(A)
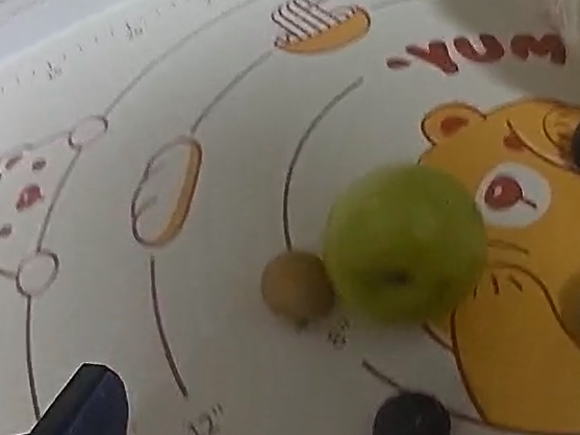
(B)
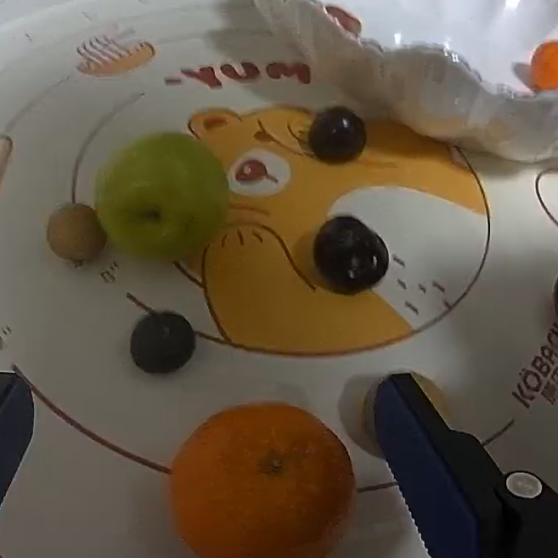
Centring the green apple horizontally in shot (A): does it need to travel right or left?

left

